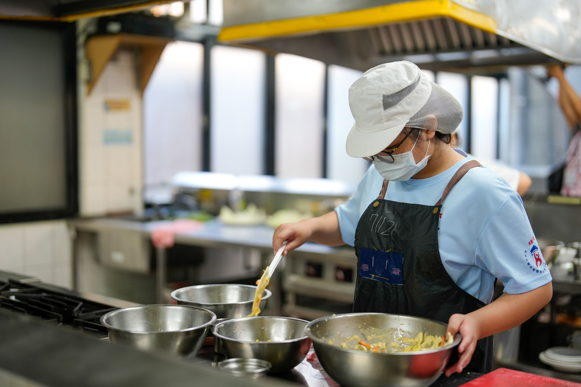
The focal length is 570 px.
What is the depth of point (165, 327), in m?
1.471
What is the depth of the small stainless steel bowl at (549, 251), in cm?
270.9
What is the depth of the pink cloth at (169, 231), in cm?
380.3
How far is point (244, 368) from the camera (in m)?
1.259
